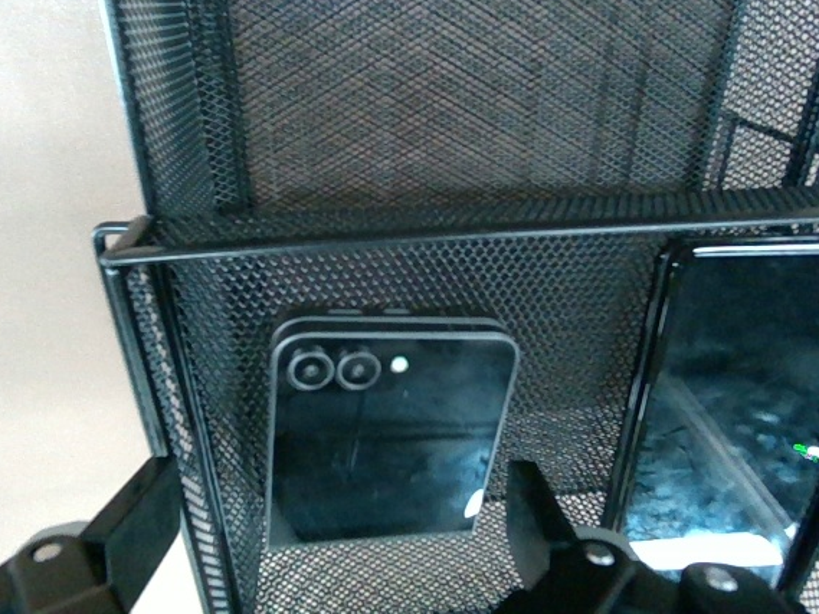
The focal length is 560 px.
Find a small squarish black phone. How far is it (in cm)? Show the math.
Position in the image: (390, 429)
Edge pixels: (268, 432), (498, 432)
Size in the image = 498 − 268 = 230 px
True size ≈ 7.1 cm
Depth = focal length × true size ÷ size in the image = 560 × 7.1 ÷ 230 = 17.3 cm
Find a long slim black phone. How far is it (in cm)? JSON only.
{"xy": [743, 399], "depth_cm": 18.7}
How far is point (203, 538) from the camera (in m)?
0.18
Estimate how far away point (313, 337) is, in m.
0.15
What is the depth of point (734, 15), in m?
0.26
